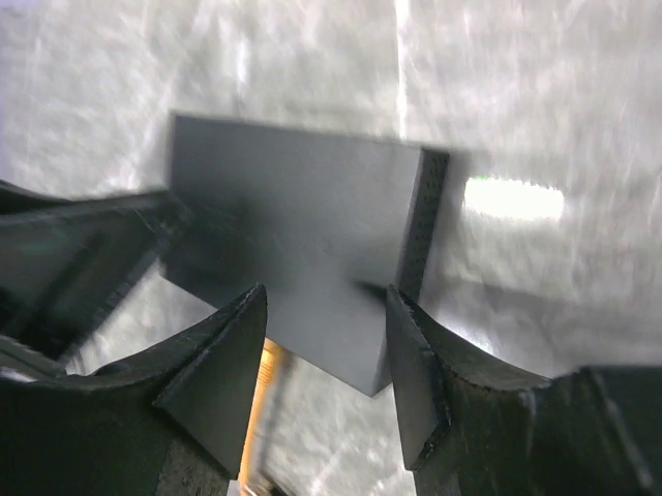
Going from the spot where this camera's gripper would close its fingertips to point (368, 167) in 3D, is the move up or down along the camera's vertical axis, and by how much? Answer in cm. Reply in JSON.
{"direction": "up", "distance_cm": 4.8}

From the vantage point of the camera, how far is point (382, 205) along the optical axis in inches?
5.91

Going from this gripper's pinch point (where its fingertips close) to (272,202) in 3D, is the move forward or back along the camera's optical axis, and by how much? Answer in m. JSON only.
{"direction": "forward", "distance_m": 0.035}

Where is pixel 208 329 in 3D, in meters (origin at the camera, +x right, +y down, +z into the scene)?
(-0.032, 0.020, 0.100)

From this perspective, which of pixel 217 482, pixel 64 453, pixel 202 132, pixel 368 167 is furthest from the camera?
pixel 202 132

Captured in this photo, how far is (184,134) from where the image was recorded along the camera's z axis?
8.70 inches

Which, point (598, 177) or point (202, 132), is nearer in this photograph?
point (598, 177)

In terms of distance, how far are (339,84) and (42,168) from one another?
0.393 meters

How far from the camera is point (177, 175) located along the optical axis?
22.8 cm

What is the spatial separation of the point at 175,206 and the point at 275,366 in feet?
0.354

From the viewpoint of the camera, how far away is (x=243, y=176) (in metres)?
0.194

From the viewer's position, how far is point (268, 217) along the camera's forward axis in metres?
0.187

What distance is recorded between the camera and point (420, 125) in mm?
163

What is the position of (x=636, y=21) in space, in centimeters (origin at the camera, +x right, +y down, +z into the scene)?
(8.8, -6.6, 11.9)

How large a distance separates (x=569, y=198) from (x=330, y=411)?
0.149m

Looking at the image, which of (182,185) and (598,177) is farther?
(182,185)

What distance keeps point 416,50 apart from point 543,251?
92mm

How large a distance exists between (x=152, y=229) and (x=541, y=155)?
152mm

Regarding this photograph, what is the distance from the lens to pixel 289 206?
178 millimetres

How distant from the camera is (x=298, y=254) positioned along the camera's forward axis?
0.178 meters

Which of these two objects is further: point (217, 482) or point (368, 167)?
point (368, 167)

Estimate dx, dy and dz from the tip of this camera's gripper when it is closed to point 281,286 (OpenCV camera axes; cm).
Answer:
(-2.1, 0.0, 3.7)

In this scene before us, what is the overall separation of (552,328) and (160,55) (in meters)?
0.281

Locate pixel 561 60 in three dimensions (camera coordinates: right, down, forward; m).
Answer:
(0.072, -0.060, 0.131)

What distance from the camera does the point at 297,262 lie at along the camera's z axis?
17.8 cm

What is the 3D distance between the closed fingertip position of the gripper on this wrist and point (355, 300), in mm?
17

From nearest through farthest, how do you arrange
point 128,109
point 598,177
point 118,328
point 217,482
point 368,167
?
point 217,482
point 598,177
point 368,167
point 128,109
point 118,328
